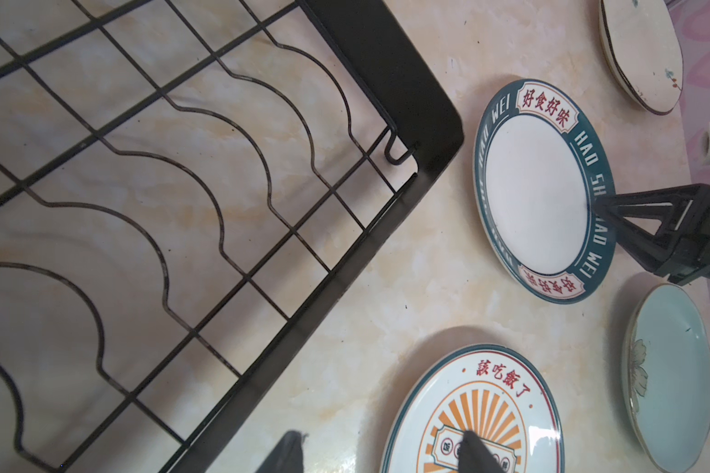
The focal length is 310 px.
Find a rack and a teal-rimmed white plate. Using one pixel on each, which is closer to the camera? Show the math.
Rack: pixel (360, 31), depth ≈ 17.6 cm
Teal-rimmed white plate: pixel (543, 174), depth ≈ 31.0 cm
Depths: 17.6 < 31.0
Closer: rack
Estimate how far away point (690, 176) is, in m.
0.48
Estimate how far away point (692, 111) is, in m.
0.52
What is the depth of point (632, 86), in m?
0.39
